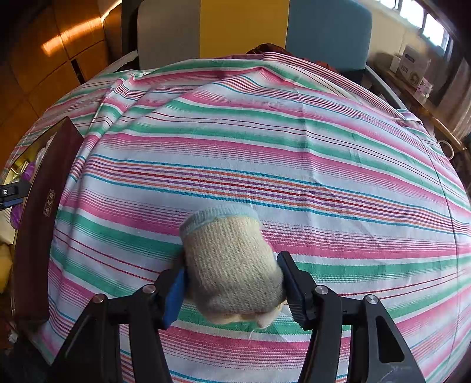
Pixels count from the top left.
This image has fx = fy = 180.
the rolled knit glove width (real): 0.052 metres
